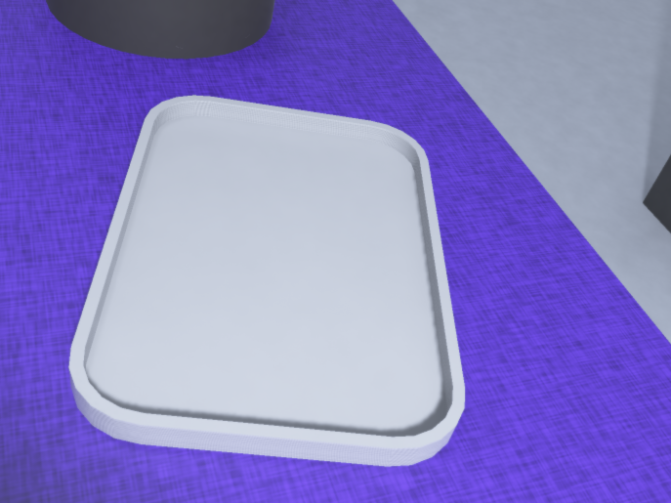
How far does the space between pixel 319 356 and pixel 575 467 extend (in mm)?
144

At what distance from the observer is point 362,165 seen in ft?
1.765

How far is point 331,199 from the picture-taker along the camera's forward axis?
19.80 inches

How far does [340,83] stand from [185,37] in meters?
0.129

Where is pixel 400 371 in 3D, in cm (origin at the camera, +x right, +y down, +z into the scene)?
(3.5, 6.5, 40.5)

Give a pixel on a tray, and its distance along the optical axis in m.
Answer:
(272,291), 0.431 m

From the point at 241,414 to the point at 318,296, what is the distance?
94 millimetres

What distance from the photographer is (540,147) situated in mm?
2330

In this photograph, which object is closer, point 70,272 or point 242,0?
point 70,272

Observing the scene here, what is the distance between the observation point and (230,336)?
40.1 centimetres

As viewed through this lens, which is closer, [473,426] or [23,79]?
[473,426]

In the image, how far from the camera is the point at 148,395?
36.6cm

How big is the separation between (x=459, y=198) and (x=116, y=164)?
23.6 centimetres

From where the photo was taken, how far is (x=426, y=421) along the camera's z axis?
383mm

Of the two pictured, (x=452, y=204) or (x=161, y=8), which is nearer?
(x=452, y=204)

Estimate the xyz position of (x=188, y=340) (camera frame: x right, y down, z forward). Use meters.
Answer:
(-0.077, 0.047, 0.395)

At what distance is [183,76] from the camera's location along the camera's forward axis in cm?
58.7

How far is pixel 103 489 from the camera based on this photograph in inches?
12.96
